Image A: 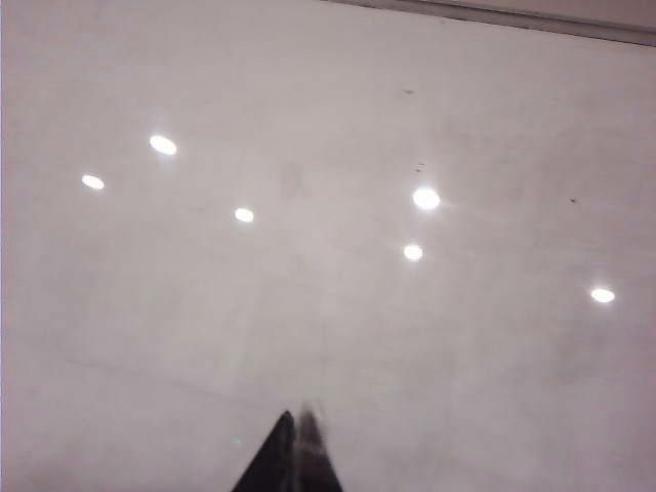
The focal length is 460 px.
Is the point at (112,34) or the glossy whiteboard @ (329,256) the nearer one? glossy whiteboard @ (329,256)
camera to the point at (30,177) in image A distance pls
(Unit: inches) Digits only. 17.1
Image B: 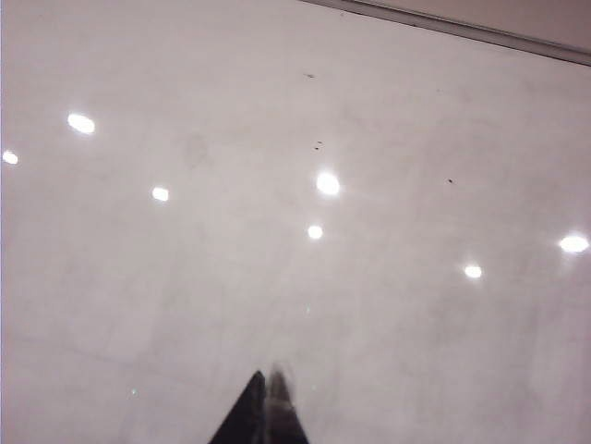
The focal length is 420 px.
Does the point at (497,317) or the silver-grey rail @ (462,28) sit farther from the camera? silver-grey rail @ (462,28)
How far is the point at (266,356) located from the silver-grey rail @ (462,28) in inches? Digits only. 14.7
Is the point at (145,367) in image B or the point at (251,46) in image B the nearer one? point at (145,367) in image B
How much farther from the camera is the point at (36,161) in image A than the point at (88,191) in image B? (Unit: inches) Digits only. 2.5
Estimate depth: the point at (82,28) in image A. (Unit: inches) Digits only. 18.2
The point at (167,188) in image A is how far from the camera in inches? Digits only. 16.6
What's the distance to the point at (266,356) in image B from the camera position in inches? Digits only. 13.8
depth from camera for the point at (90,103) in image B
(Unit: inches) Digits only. 15.5
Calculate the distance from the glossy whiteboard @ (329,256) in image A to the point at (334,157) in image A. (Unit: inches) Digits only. 3.5
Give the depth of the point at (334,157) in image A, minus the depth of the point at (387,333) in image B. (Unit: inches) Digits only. 2.2
